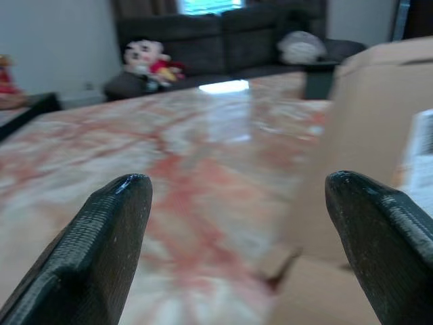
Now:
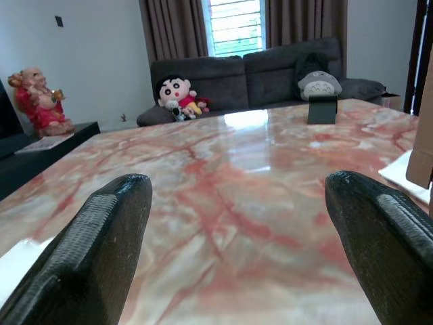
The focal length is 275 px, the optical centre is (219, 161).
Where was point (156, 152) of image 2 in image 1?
[115, 142]
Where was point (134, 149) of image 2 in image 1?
[88, 138]
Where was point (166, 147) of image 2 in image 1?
[128, 134]
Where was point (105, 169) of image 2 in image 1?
[47, 170]
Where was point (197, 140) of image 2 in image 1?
[167, 123]
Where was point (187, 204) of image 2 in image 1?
[152, 234]
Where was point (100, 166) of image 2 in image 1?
[41, 165]
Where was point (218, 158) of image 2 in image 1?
[195, 151]
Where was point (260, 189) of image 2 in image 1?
[255, 205]
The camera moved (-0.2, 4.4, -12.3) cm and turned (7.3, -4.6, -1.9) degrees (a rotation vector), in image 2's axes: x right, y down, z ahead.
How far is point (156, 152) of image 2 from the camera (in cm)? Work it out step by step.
In image 1: (115, 142)
Lens distortion: small
Without the rotation = (115, 142) rotated by (-7.3, 4.6, 1.9) degrees = (140, 174)
Shift in y = 174 - 152 = 22 px
Pixels from centre = 174 - 161 = 13 px
Depth = (focal length * move down - pixels from centre * move ahead) / shift = (275 * 4.4 - 13 * (-12.3)) / 22 = (1210 - (-159.9)) / 22 = 1369.9 / 22 = 62.3 cm
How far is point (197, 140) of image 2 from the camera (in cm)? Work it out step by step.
In image 1: (167, 123)
Lens distortion: small
Without the rotation = (167, 123) rotated by (-7.3, 4.6, 1.9) degrees = (191, 157)
Shift in y = 157 - 140 = 17 px
Pixels from centre = 157 - 161 = -4 px
Depth = (focal length * move down - pixels from centre * move ahead) / shift = (275 * 4.4 - (-4) * (-12.3)) / 17 = (1210 - 49.2) / 17 = 1160.8 / 17 = 68.3 cm
